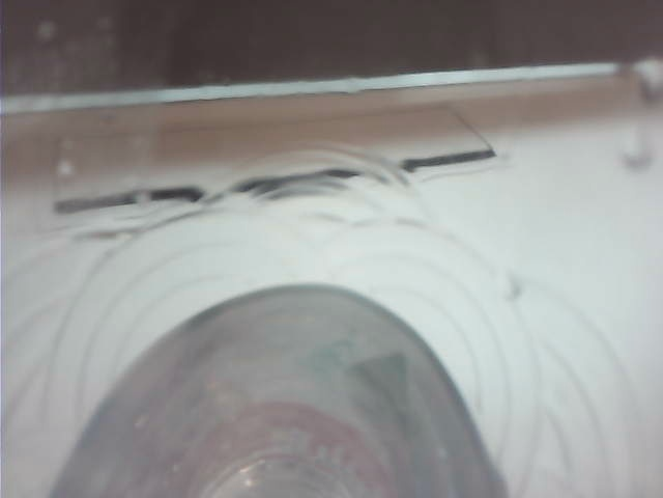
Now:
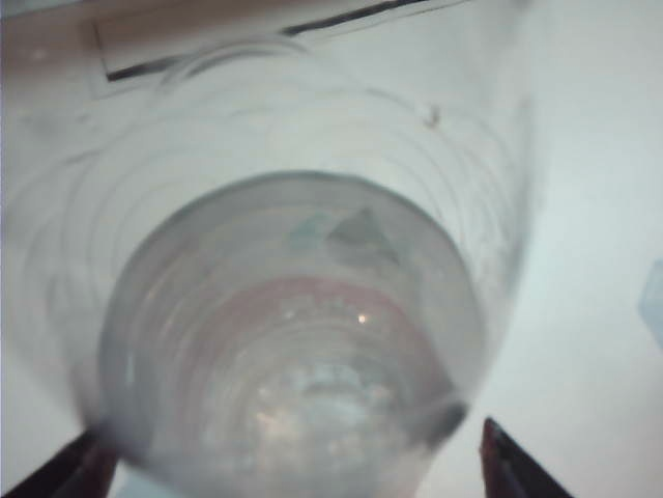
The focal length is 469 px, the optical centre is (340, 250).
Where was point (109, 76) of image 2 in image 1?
[59, 206]
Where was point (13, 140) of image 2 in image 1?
out of view
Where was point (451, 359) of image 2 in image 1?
out of view
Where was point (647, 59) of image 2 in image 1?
[603, 274]
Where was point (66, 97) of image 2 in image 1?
[5, 225]
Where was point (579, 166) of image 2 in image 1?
[533, 396]
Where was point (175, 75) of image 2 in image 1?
[131, 218]
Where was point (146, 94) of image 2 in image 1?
[94, 237]
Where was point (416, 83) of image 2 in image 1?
[379, 267]
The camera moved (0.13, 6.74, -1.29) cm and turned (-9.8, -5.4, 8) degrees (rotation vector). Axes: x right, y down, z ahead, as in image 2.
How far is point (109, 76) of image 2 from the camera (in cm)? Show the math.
Match in image 1: (59, 206)
Lens distortion: small
Corrected for the turn = (59, 206) rotated by (9.8, 5.4, -8) degrees = (102, 164)
Parallax in y = 164 − 76 = 88 px
Pixels from centre = 164 − 250 = -86 px
Depth = (focal length × move down − pixels from centre × move ahead) ÷ parallax = (469 × 6.74 − (-86) × (-1.29)) ÷ 88 = (3161.06 − 110.94) ÷ 88 = 3050.12 ÷ 88 = 34.7 cm
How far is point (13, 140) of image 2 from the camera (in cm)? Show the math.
Match in image 1: out of view, so can't triangulate
Estimated depth ≈ 31.0 cm
